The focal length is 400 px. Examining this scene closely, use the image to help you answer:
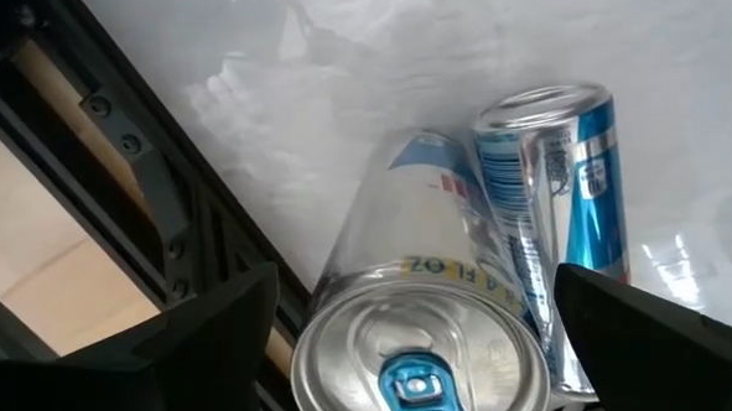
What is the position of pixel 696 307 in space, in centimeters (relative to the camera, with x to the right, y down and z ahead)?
(18.2, 5.6, 21.3)

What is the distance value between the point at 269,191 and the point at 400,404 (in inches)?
6.07

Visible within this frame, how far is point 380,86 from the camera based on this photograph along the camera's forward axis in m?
0.19

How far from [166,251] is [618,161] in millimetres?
191

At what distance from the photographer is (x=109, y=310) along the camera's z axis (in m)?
0.26

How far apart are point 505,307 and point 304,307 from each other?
0.564 ft

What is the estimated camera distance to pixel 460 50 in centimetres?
17.9

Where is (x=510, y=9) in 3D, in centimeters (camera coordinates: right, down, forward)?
(6.3, -8.5, 17.1)

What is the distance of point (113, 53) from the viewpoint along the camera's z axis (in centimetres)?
19.2

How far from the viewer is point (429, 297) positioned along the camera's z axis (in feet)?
0.24

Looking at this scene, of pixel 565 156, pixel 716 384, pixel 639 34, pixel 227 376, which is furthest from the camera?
pixel 639 34

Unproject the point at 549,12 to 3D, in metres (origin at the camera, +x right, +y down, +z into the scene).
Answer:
(0.079, -0.083, 0.169)

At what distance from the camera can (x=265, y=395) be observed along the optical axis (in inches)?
9.69

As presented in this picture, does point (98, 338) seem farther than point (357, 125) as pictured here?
Yes

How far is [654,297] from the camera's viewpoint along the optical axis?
0.263 ft

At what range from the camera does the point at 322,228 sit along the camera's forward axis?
0.22 m

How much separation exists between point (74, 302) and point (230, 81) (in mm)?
187

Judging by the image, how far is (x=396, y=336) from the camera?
7.8cm

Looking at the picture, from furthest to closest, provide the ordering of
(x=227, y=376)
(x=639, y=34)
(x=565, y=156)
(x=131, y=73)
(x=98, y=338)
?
(x=98, y=338), (x=131, y=73), (x=639, y=34), (x=565, y=156), (x=227, y=376)

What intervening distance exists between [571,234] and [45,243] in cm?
29.1

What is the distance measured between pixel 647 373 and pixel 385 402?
0.166 ft

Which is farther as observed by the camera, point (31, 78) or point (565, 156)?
point (31, 78)

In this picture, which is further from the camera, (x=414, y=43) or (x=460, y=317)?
(x=414, y=43)
